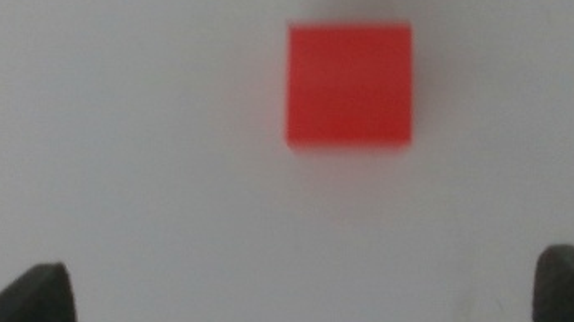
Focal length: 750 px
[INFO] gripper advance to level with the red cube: 7.2 inches
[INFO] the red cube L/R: right
